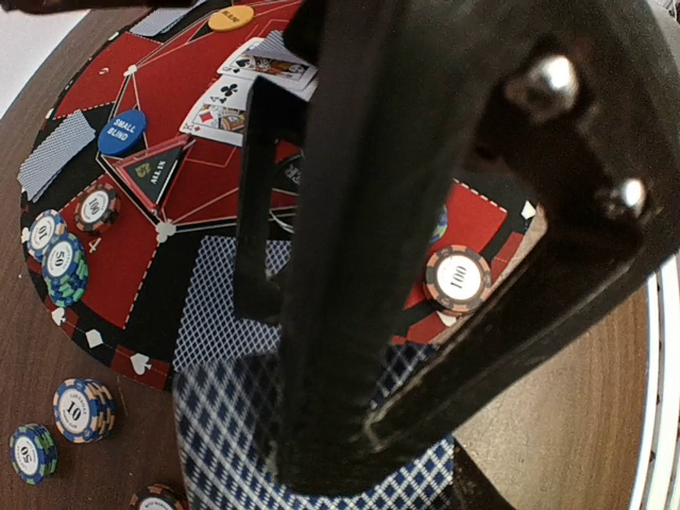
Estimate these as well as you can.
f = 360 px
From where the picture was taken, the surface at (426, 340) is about 19 cm away.
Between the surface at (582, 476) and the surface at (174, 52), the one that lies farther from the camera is the surface at (174, 52).
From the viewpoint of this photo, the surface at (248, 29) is 29 cm away.
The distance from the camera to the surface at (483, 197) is 22 cm.
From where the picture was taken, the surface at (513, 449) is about 17 cm away.
